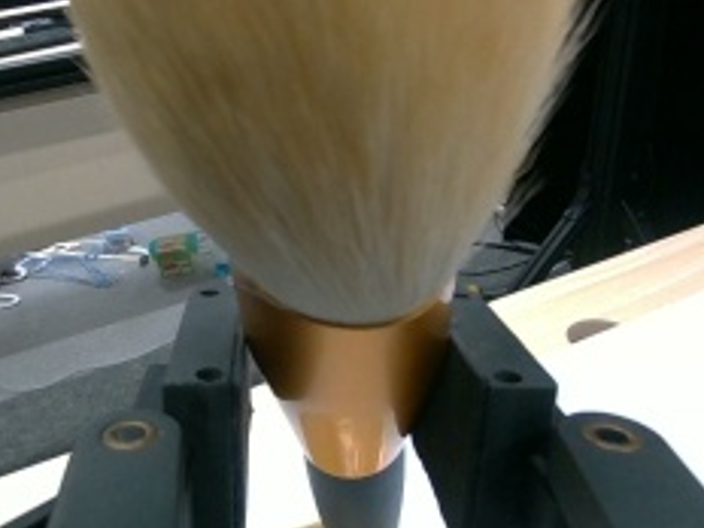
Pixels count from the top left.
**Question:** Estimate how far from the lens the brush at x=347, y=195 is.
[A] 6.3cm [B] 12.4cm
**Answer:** A

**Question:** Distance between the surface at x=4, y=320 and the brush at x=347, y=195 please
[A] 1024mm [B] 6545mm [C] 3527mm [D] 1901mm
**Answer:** D

